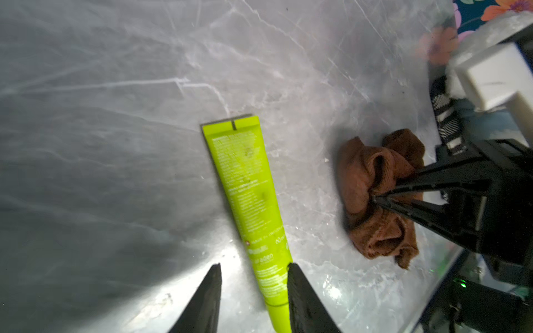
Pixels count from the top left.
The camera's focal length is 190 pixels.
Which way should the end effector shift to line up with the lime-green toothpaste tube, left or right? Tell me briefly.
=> Should be left.
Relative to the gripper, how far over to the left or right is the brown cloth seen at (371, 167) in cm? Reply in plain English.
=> 9.9 centimetres to the right to line up with the brown cloth.
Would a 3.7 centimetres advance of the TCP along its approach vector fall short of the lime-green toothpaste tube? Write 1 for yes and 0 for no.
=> 1
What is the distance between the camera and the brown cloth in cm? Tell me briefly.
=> Roughly 16.4 centimetres from the viewpoint.
